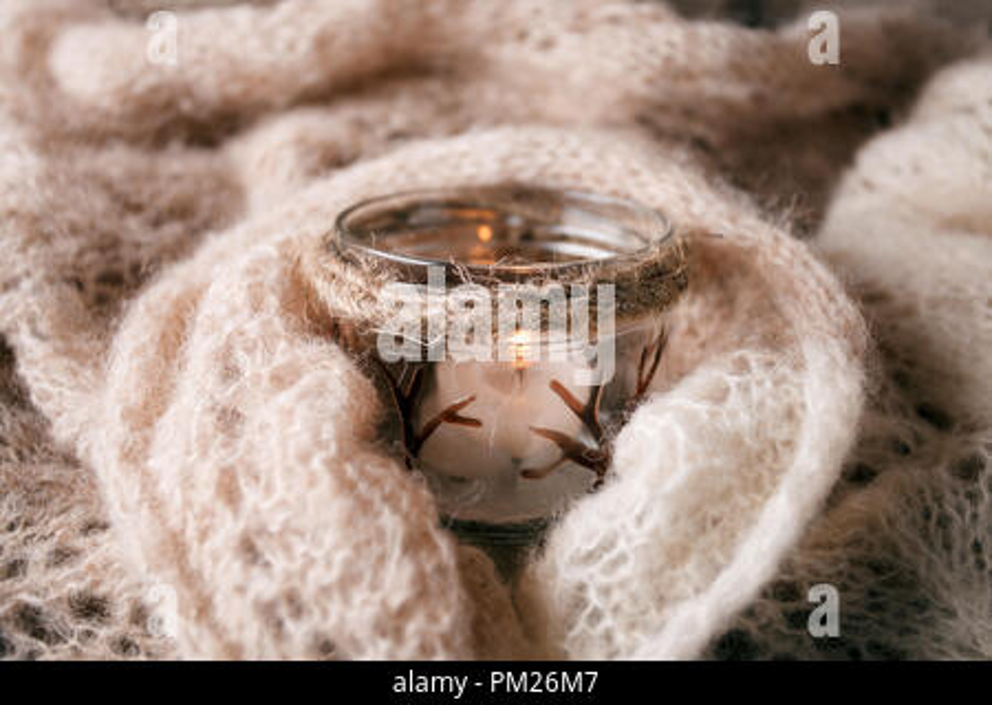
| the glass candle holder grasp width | 80 mm |
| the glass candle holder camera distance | 298 mm |
